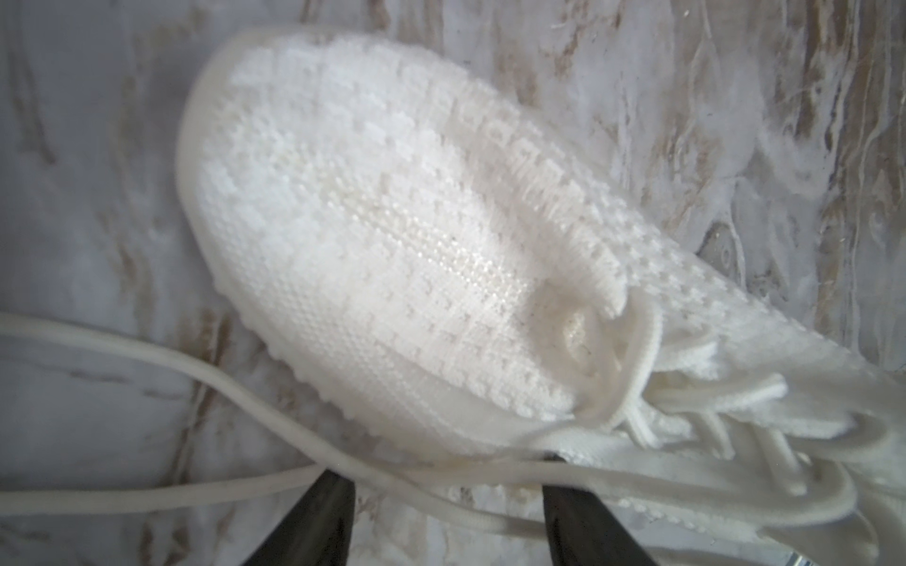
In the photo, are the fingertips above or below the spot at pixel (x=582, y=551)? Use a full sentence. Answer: In the photo, the fingertips are above the spot at pixel (x=582, y=551).
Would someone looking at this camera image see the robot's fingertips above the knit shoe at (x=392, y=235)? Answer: No.
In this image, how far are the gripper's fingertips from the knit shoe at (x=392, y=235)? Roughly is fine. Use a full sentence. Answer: Distance from the claw tips to the knit shoe at (x=392, y=235) is estimated at 7cm.
